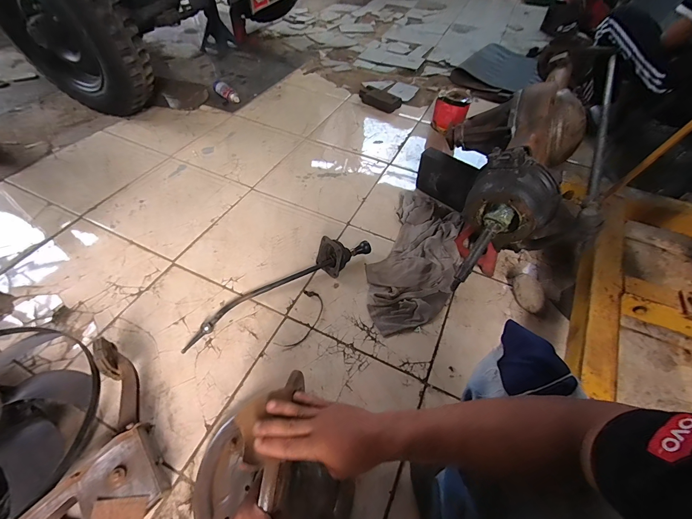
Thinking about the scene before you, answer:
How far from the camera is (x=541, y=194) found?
666 millimetres

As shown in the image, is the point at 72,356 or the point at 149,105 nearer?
the point at 72,356

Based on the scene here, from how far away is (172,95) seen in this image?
139.5 centimetres

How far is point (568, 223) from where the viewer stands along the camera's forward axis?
39.96 inches

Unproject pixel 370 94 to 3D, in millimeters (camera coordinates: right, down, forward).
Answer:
(114, -782, 1509)

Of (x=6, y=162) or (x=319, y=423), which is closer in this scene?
(x=319, y=423)

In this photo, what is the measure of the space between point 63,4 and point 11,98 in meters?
0.699

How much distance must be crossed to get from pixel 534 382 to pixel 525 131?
0.724m

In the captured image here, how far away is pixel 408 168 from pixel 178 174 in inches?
34.71

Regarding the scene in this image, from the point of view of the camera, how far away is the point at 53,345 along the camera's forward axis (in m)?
0.799

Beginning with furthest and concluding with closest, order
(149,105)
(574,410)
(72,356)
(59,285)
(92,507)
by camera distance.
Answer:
(149,105) → (59,285) → (72,356) → (92,507) → (574,410)

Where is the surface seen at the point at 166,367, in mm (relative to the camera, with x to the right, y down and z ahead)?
(-436, 262, 774)

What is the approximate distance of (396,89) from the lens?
5.455ft

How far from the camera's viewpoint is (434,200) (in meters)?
1.165

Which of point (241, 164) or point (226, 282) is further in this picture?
point (241, 164)

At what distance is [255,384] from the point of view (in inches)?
29.83

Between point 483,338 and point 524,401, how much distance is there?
537 millimetres

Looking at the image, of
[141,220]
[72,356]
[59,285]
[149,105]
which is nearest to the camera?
[72,356]

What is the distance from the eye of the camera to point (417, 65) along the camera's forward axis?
1.804 metres

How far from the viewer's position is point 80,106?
1406 millimetres

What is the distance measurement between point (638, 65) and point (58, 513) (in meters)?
1.881

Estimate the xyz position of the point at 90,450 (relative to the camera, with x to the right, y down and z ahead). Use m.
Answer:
(-0.531, 0.397, 0.662)

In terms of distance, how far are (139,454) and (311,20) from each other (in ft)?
8.214
